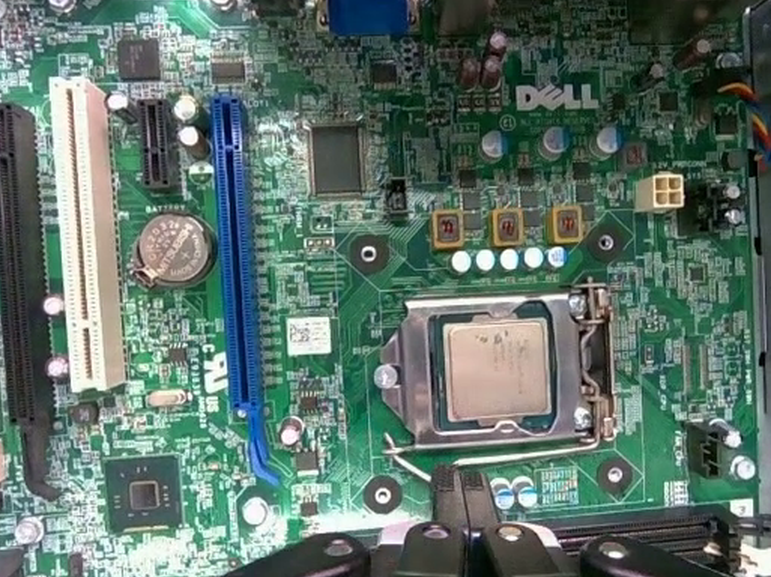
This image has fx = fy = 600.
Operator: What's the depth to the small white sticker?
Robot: I'd estimate 18.3 centimeters.
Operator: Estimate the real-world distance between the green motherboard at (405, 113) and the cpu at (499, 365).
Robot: My estimate is 8.3 centimeters.
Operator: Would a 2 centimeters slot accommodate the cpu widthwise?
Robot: No.
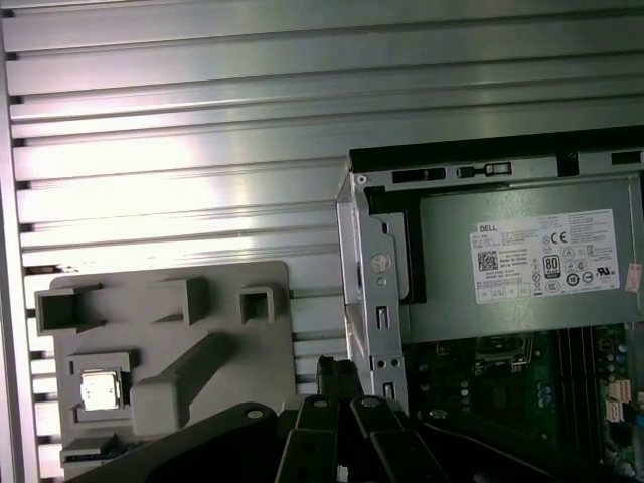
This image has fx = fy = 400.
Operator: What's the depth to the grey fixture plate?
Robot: I'd estimate 31.0 centimeters.
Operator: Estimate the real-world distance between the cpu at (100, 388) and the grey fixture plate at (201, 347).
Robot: My estimate is 11.9 centimeters.
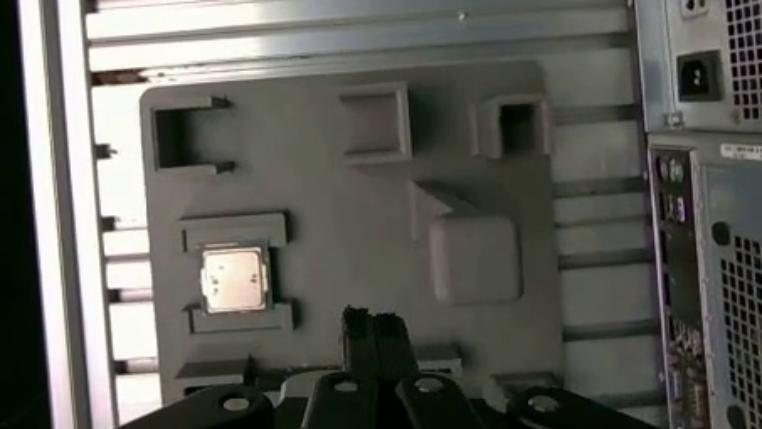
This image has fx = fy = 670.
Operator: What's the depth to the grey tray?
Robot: I'd estimate 35.7 centimeters.
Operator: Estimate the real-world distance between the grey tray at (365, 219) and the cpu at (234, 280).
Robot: My estimate is 7.5 centimeters.
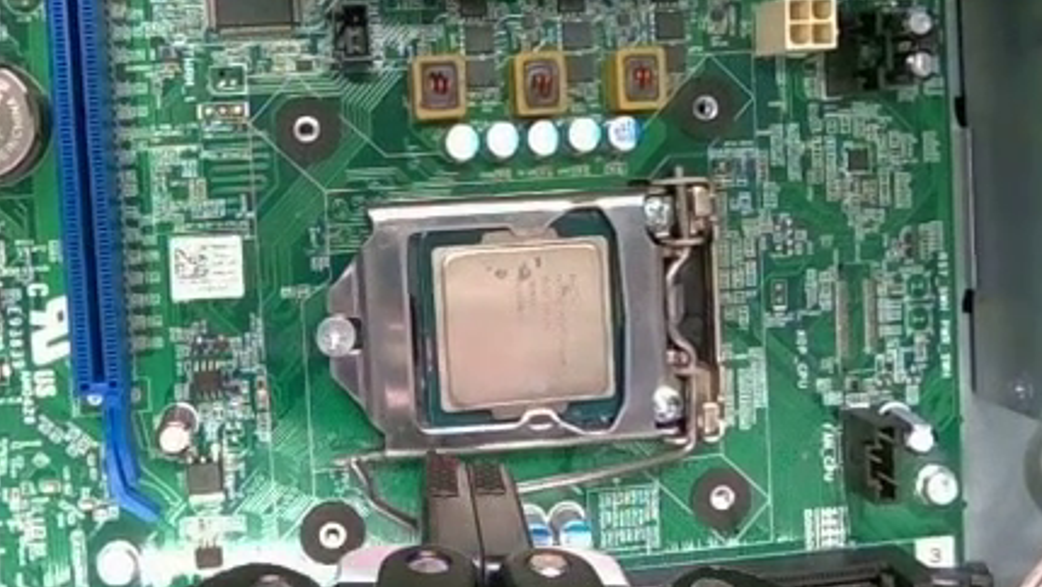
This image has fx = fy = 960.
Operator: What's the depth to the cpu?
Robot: I'd estimate 17.6 centimeters.
